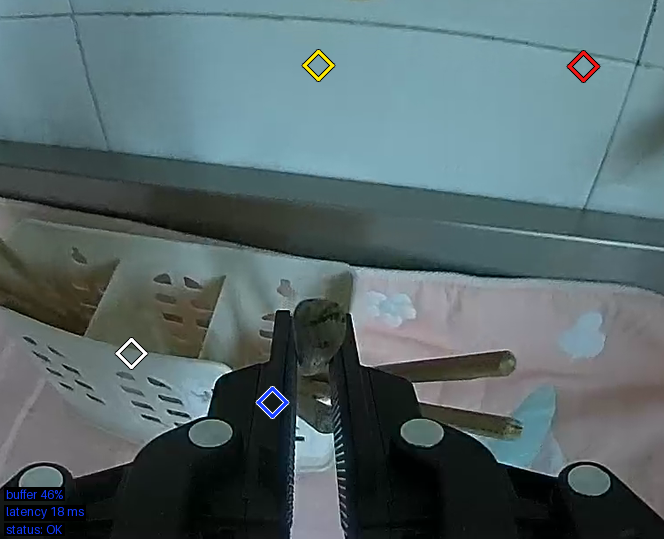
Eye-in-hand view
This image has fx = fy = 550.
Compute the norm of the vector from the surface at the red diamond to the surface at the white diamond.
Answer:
Approximately 26.8 centimeters.
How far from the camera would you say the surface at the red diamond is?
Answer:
It's 25.4 centimeters away.
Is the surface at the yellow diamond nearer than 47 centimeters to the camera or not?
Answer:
Yep.
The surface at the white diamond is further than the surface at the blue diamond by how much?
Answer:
13.6 centimeters behind.
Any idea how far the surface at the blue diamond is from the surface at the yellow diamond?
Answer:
About 23.2 centimeters apart.
